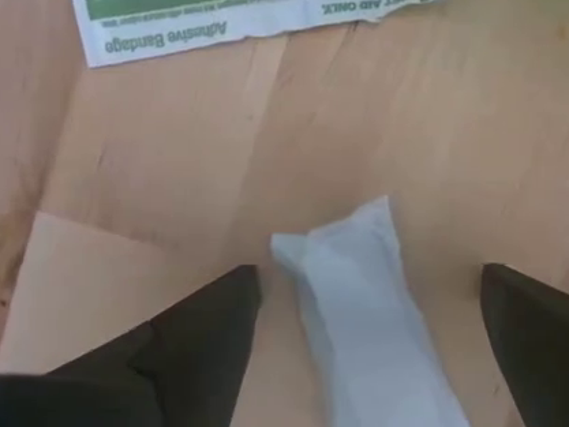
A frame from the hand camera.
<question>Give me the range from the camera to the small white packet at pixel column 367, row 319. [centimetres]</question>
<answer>The small white packet at pixel column 367, row 319 sits about 10.9 cm away.</answer>
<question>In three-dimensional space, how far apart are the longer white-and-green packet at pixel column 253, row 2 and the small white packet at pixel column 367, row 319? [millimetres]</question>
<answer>Approximately 81 mm.</answer>
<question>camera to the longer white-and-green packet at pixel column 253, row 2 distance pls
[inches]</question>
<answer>Somewhere near 4.1 in.</answer>
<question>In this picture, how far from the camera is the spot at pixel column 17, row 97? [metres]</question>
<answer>0.114 m from the camera.</answer>
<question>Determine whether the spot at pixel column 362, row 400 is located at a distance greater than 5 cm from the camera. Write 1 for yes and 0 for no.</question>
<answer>1</answer>
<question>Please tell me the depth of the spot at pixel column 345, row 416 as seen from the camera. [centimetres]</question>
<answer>Roughly 11.4 cm from the viewpoint.</answer>
